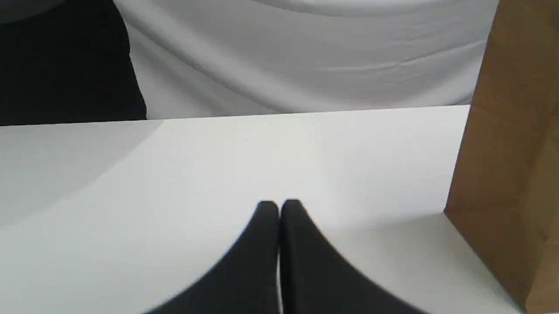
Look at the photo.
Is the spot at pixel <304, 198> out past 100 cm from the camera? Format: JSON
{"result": false}
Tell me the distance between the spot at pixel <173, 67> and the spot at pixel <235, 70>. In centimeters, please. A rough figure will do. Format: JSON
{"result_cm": 18}
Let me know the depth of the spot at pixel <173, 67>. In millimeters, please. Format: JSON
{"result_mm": 1130}
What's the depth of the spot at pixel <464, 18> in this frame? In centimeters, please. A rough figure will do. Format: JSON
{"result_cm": 140}
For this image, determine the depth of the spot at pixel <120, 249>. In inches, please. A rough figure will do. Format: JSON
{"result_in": 16}
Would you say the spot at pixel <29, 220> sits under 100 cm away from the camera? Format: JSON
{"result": true}
